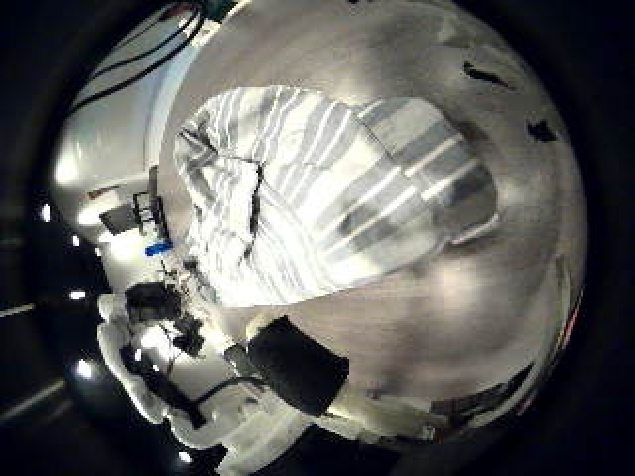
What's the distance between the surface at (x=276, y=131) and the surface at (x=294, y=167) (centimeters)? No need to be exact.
4
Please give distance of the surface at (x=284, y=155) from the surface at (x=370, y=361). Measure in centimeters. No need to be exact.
30
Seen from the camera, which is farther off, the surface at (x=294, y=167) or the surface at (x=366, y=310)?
surface at (x=366, y=310)
